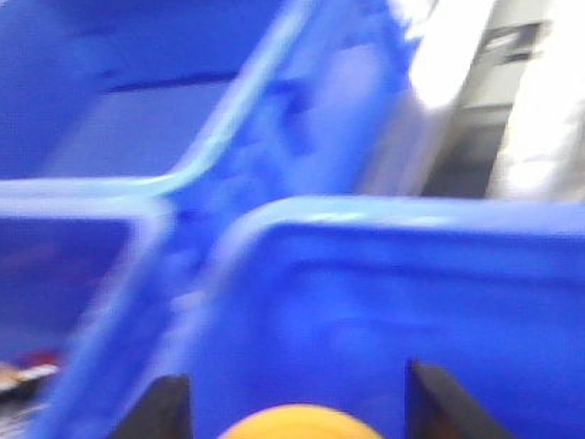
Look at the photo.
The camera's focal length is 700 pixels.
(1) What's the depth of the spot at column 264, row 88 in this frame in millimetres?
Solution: 425 millimeters.
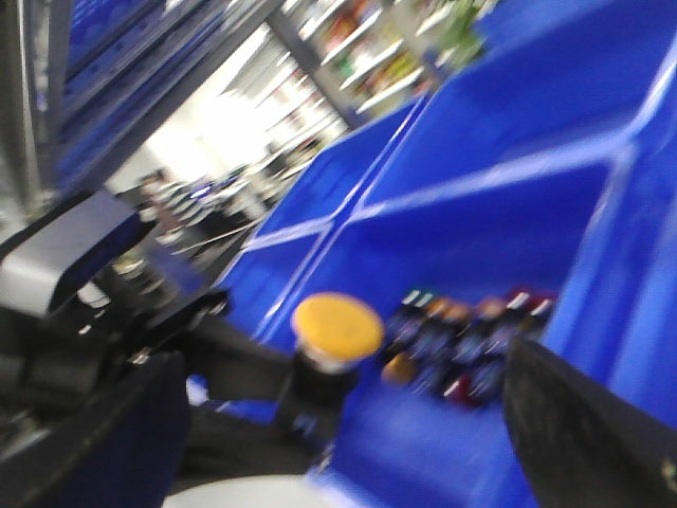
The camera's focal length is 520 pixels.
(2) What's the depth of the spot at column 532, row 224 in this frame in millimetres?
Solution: 500 millimeters.
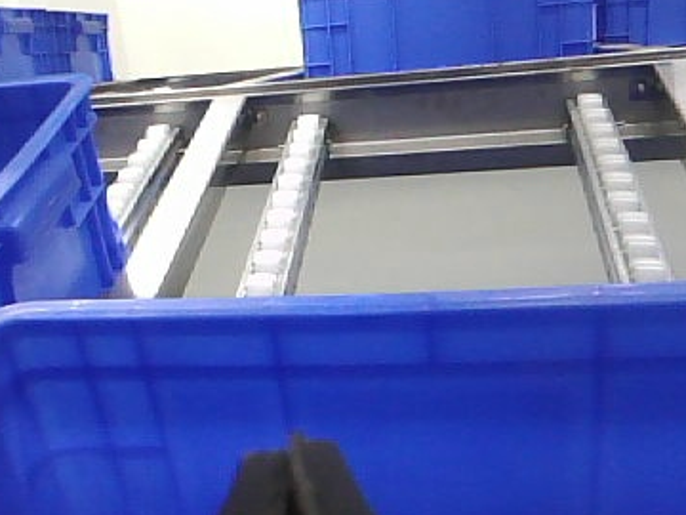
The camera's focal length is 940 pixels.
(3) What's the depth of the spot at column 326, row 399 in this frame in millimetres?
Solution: 434 millimeters.
